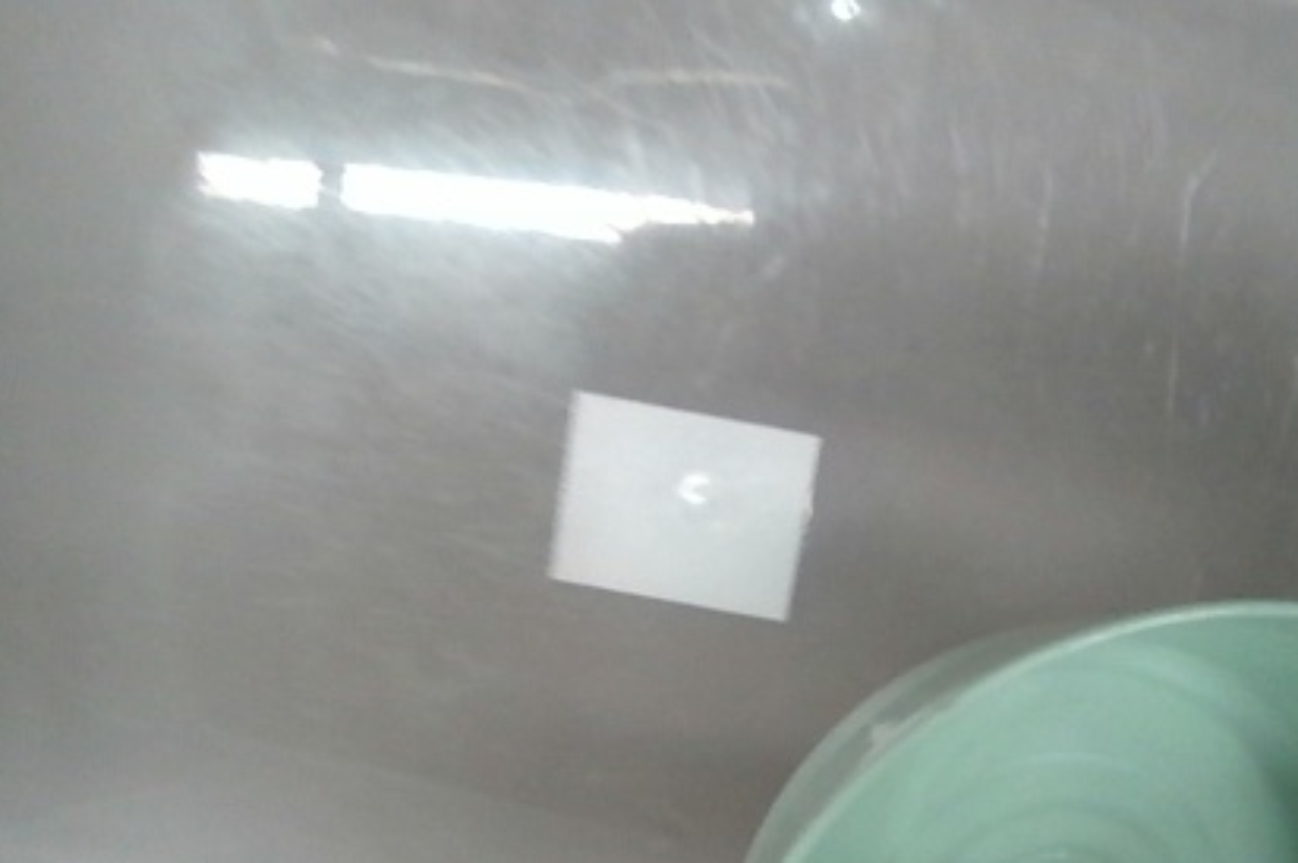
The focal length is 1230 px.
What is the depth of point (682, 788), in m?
0.24
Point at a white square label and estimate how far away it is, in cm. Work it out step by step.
Position in the image: (682, 505)
Opposite edges: (563, 485), (805, 530)
Size in pixels = √((805 − 563)² + (530 − 485)²) = 246 px
True size ≈ 4.6 cm
Depth = focal length × true size / size in pixels = 1230 × 4.6 / 246 = 23.0 cm
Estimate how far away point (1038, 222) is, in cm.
21.4
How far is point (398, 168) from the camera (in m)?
0.21
